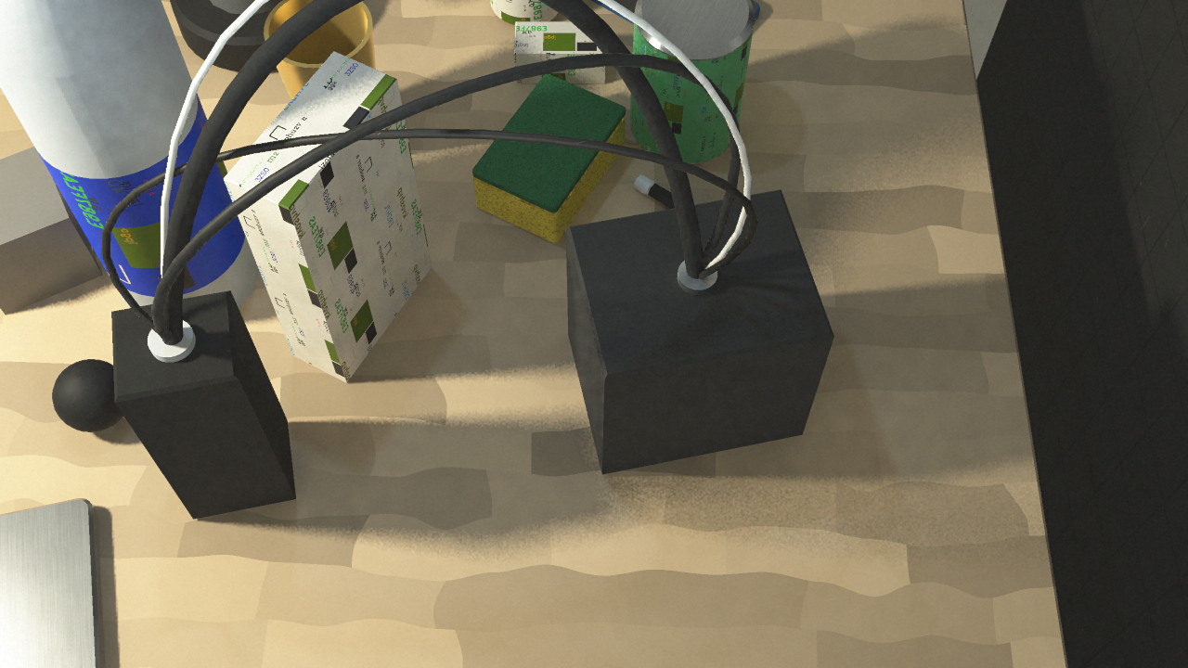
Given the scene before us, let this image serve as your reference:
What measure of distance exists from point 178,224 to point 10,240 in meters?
0.260

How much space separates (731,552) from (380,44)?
447mm

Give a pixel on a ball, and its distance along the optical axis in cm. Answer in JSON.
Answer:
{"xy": [86, 396], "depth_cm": 74.0}

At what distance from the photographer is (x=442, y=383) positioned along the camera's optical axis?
2.595 ft

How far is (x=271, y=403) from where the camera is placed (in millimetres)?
722

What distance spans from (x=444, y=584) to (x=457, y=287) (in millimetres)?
197

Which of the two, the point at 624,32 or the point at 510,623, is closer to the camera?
the point at 510,623

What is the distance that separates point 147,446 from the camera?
0.661 metres

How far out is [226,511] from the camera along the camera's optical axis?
0.744 m

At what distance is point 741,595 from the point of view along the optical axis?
2.375ft

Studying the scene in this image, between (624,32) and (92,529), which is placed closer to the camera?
(92,529)

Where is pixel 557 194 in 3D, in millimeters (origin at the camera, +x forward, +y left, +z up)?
(815, 23, 87)

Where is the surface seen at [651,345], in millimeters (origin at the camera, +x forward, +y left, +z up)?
(667, -29, -6)

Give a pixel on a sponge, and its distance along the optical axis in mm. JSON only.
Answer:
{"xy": [547, 172], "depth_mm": 824}

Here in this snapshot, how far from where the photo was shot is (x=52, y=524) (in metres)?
0.730

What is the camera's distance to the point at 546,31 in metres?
0.895

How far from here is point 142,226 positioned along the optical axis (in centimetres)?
71.4

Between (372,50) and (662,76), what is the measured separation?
179 millimetres

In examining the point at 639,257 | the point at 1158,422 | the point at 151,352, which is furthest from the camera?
the point at 1158,422
